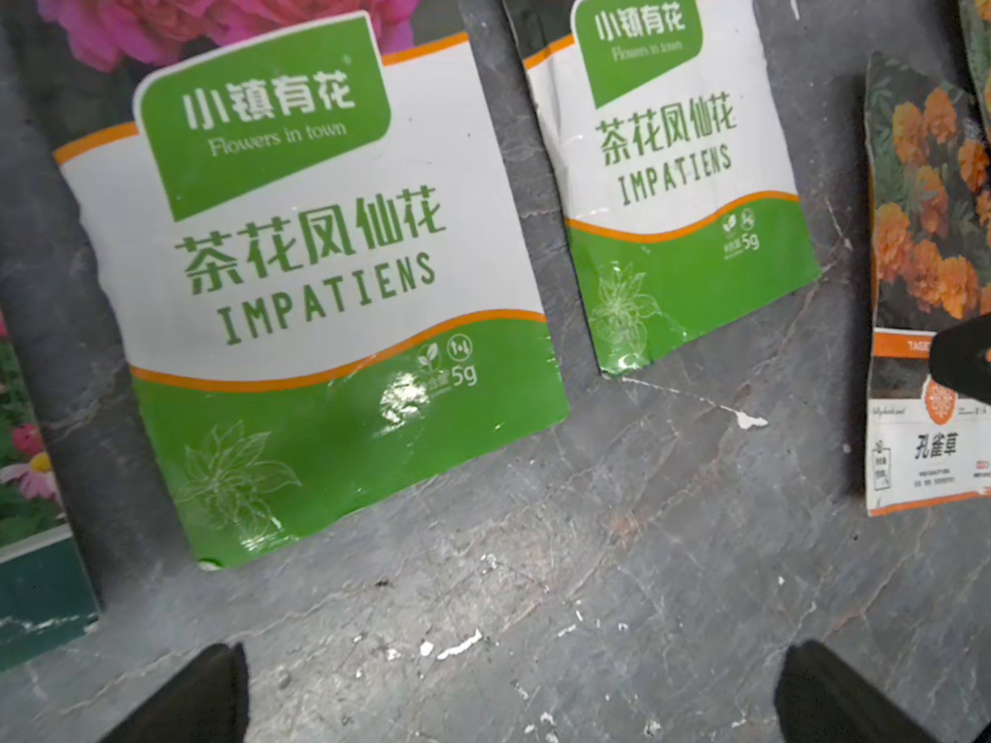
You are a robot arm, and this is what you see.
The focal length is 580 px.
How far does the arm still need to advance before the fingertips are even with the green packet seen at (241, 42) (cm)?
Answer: 8.9 centimetres
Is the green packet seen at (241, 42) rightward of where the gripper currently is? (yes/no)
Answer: No
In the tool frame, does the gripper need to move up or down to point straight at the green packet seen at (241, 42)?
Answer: Up
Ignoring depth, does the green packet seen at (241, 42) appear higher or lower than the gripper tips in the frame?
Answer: Higher
